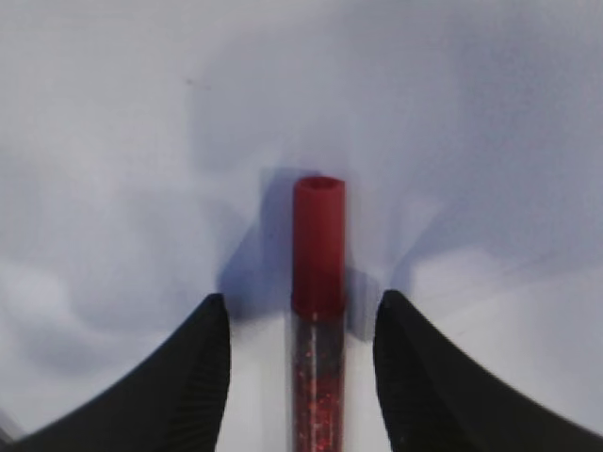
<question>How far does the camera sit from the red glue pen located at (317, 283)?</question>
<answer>11.0 cm.</answer>
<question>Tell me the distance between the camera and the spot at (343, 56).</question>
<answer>10.1 cm.</answer>
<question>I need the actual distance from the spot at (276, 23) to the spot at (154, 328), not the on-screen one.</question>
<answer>8.5 cm.</answer>
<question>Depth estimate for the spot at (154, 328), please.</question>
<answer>12.7 cm.</answer>
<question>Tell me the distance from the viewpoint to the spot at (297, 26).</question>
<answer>9.9 cm.</answer>
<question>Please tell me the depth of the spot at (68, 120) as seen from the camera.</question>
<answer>10.7 cm.</answer>
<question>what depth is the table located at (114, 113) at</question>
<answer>10.6 cm.</answer>
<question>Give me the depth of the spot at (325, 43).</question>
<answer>10.0 cm.</answer>
